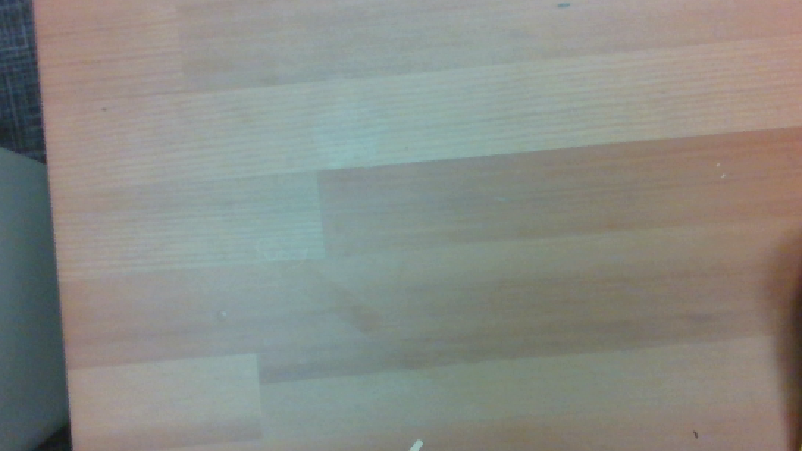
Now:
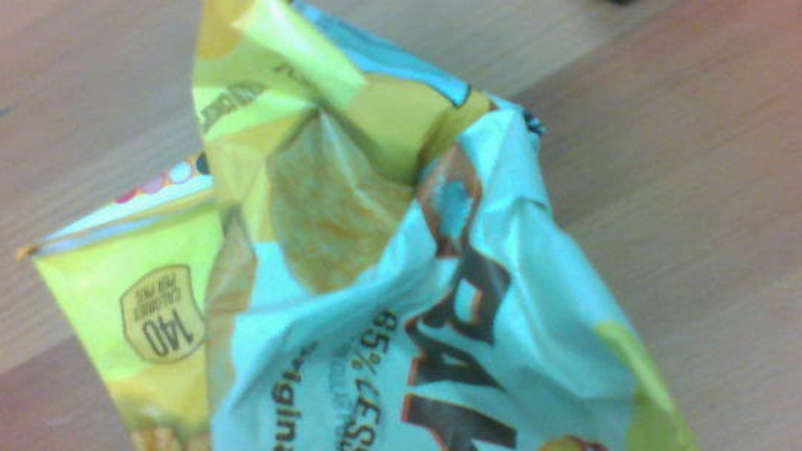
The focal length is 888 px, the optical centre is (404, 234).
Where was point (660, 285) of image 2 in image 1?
out of view
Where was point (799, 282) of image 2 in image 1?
out of view
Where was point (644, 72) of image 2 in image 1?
out of view
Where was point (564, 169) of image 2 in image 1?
out of view
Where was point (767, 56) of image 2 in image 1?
out of view
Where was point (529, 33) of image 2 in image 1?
out of view
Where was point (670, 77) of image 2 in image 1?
out of view
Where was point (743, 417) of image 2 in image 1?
out of view
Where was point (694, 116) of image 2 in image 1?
out of view
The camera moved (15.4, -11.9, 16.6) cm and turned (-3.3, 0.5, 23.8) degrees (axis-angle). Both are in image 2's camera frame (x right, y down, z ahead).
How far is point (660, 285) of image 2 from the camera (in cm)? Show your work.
In image 1: out of view, so can't triangulate
Depth by eye ≈ 26.5 cm
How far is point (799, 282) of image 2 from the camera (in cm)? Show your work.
In image 1: out of view, so can't triangulate
Depth by eye ≈ 26.5 cm
